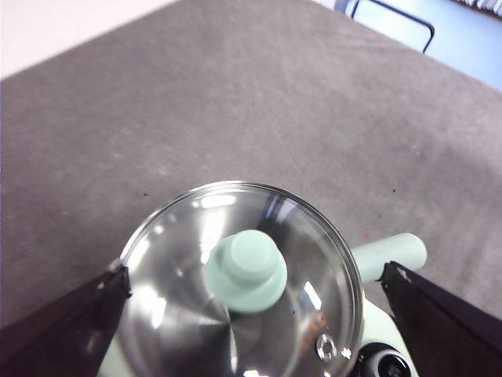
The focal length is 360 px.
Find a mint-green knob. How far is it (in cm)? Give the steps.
Pixel: (245, 269)
Edge pixels: (225, 238), (267, 307)
Size in the image = sqrt((267 - 225)^2 + (307 - 238)^2) = 81 px
Actual size ≈ 4.7 cm
Depth = focal length * actual size / size in the image = 360 * 4.7 / 81 = 20.9 cm
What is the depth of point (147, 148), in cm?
46.8
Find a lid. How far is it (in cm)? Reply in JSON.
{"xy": [196, 255], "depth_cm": 22.8}
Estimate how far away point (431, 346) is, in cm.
9.4
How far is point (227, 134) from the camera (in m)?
0.505
